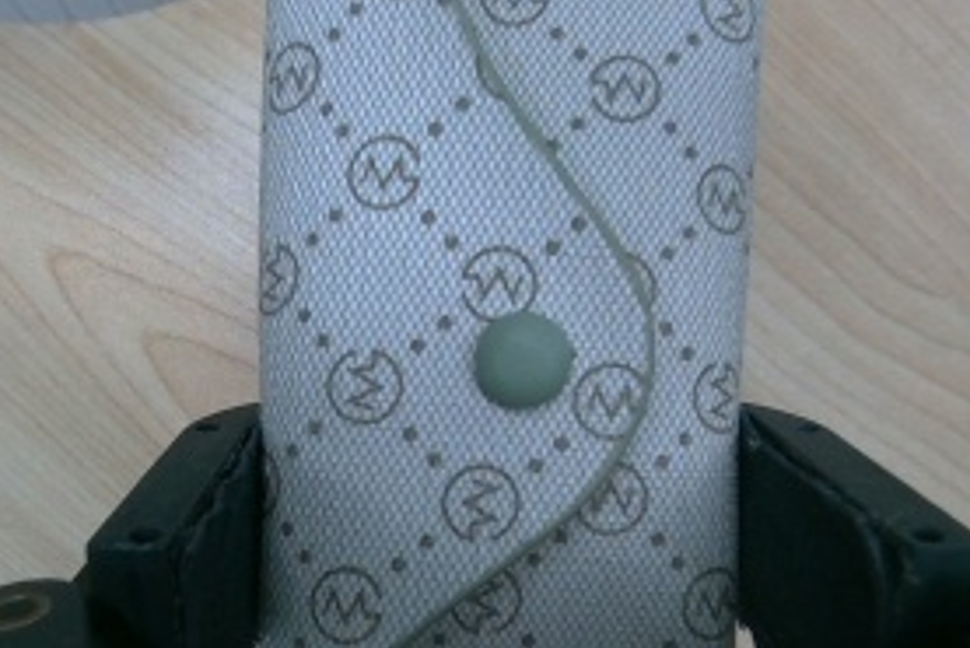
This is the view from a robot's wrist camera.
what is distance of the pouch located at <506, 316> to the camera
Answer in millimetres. 84 mm
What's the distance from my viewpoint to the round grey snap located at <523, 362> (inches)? 3.2 in
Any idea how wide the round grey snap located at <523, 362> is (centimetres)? 1.1 cm
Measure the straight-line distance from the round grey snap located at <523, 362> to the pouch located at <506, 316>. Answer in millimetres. 5 mm
